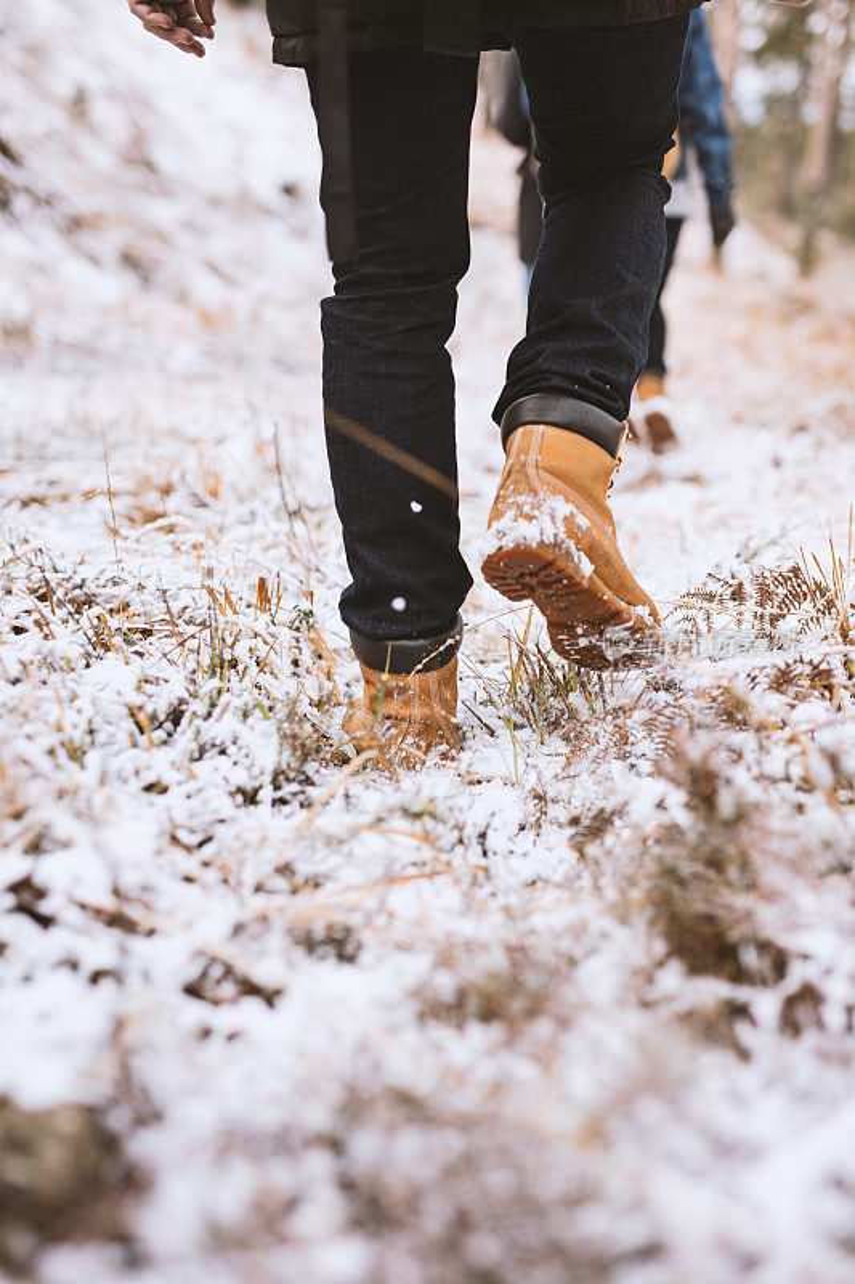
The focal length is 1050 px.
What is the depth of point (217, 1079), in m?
0.654
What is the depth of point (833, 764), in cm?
81.4
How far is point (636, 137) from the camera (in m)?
1.043
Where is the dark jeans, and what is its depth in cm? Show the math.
Location: (425, 273)
Opposite edges: (348, 625), (589, 28)
Size in pixels = sqrt((589 - 348)^2 + (625 - 28)^2) = 644 px
Actual size ≈ 64.5 cm
Distance = focal length * actual size / size in pixels = 1050 * 64.5 / 644 = 105.2 cm
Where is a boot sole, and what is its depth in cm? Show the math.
Location: (568, 605)
Opposite edges: (493, 552), (640, 658)
Size in pixels = sqrt((640 - 493)^2 + (658 - 552)^2) = 181 px
Actual size ≈ 17.5 cm
Distance = focal length * actual size / size in pixels = 1050 * 17.5 / 181 = 101.5 cm
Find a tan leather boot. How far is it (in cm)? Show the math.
Location: (563, 546)
Opposite edges: (525, 427), (605, 665)
Size in pixels = sqrt((605 - 525)^2 + (665 - 427)^2) = 251 px
Actual size ≈ 23.8 cm
Distance = focal length * actual size / size in pixels = 1050 * 23.8 / 251 = 99.6 cm
